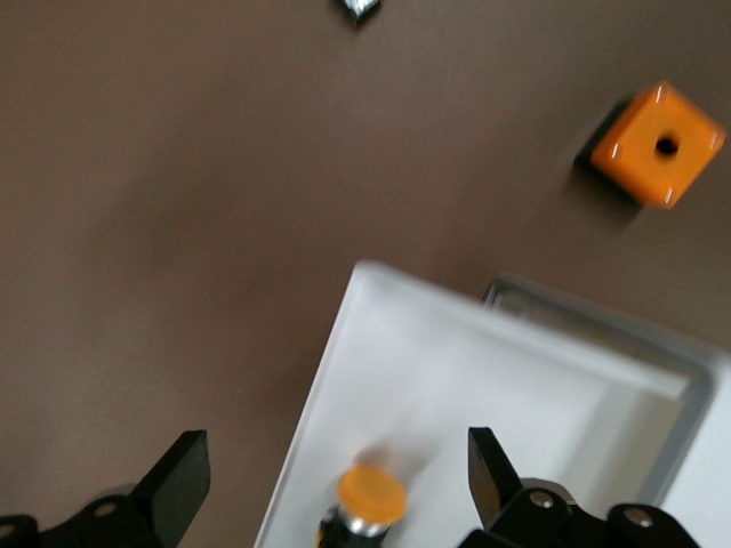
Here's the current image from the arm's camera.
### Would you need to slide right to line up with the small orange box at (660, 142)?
Yep

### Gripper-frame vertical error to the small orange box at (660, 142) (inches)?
6.0 up

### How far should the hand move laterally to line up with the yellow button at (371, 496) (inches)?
0.5 right

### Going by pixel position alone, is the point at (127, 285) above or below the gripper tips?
Above

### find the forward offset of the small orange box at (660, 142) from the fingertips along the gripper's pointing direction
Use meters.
0.245

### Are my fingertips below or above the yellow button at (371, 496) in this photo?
Above

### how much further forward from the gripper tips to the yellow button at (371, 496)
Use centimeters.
6.5

